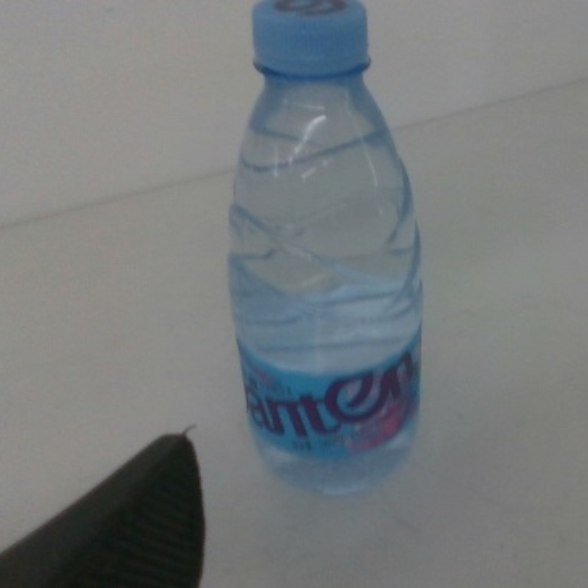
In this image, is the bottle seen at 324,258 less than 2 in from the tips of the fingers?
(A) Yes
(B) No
B
